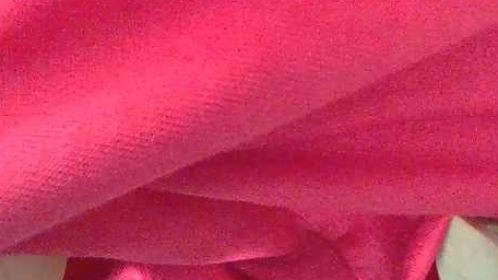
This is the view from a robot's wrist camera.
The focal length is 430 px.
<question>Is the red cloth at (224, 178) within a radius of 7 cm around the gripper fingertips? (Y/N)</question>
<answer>Y</answer>
